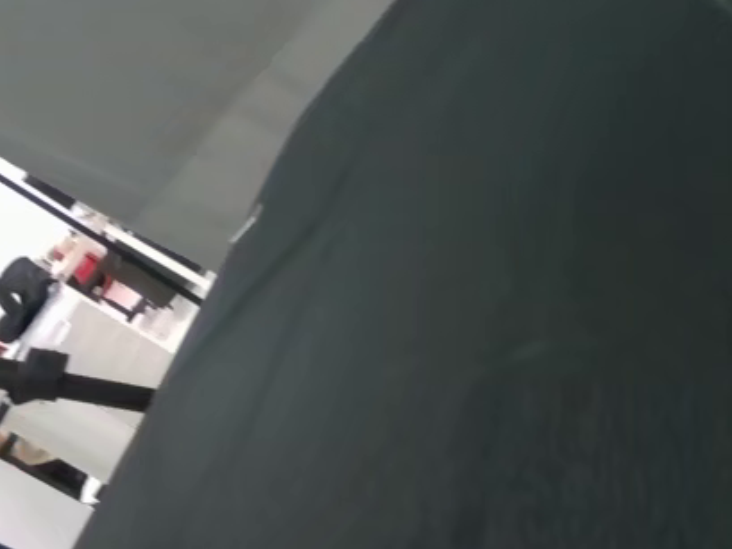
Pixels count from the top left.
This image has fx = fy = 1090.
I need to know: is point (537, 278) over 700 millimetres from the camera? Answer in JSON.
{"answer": false}
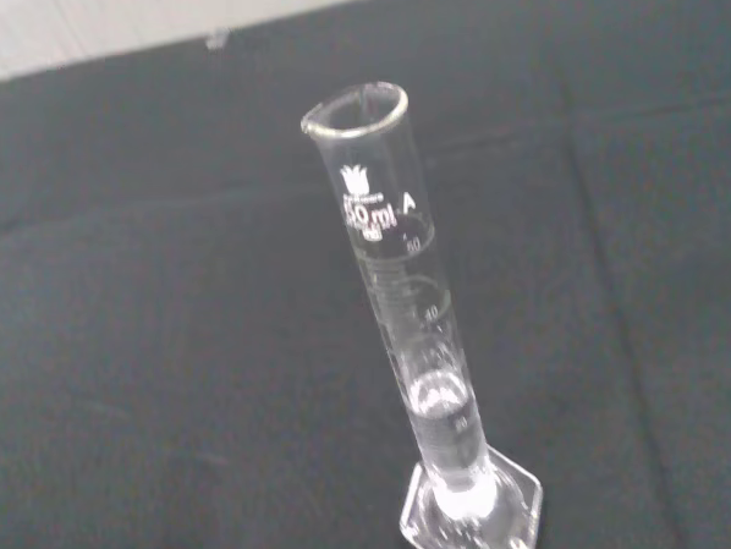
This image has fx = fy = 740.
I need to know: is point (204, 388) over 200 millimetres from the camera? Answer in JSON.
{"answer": true}
